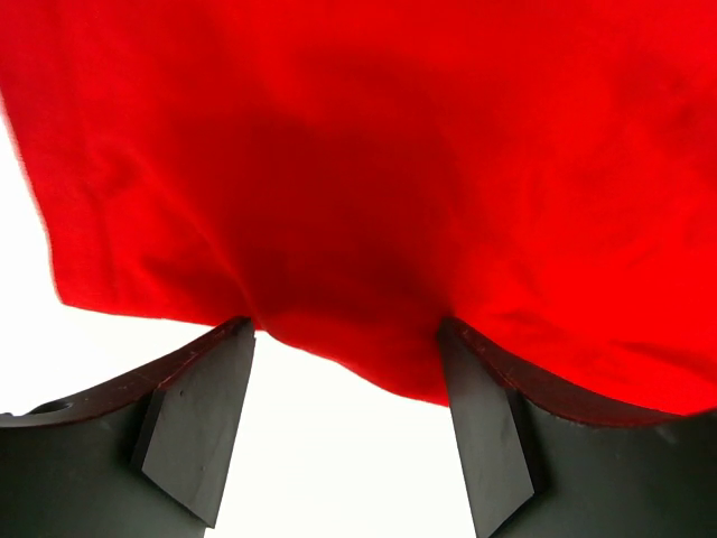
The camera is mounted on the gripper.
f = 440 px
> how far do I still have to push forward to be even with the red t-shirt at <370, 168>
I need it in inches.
0.7 inches
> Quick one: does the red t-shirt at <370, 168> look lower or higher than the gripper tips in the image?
higher
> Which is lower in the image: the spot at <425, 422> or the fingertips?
the spot at <425, 422>
